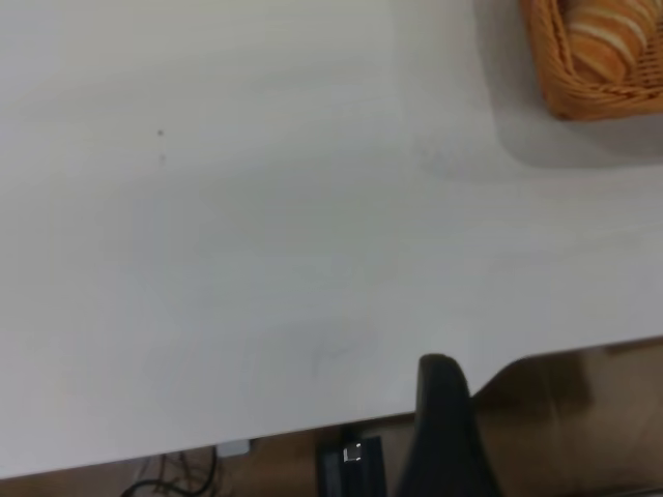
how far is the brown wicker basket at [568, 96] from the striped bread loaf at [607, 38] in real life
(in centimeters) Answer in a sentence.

The Euclidean distance from the striped bread loaf at [607, 38] to the brown wicker basket at [568, 96] measures 7.1 cm.

